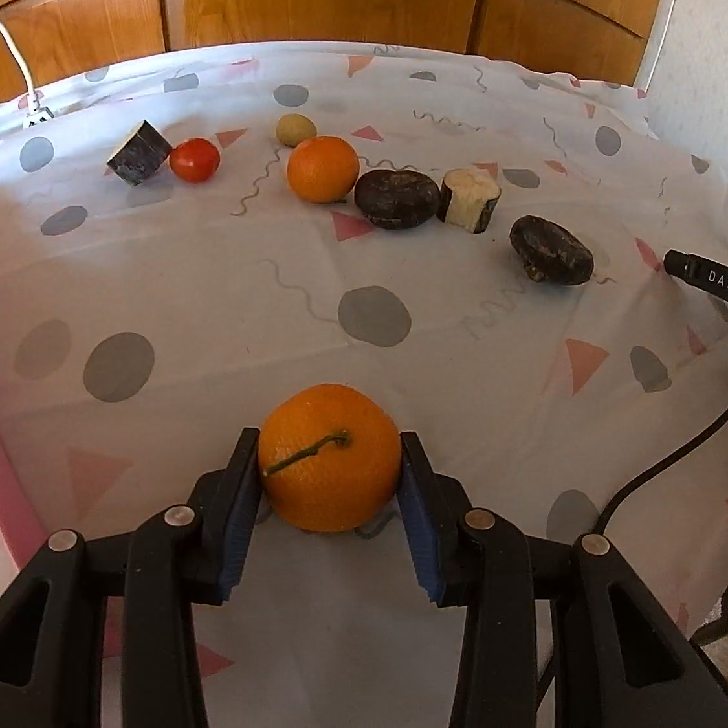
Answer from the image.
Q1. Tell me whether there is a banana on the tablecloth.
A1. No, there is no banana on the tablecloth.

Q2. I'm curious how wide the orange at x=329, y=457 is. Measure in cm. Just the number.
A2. 3.7

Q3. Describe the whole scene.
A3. A black two-fingered gripper holds an orange fruit with a green stem above a pale cloth patterned with grey ovals, pink triangles and squiggles. Farther back are assorted produce-like items, including a small red round one, another orange fruit and several dark purplish pieces. Wooden panels stand behind the cloth, and cables are visible at the left and right.

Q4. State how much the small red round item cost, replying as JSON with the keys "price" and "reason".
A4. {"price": null, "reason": "The photo shows no price, so I can't tell what it cost."}

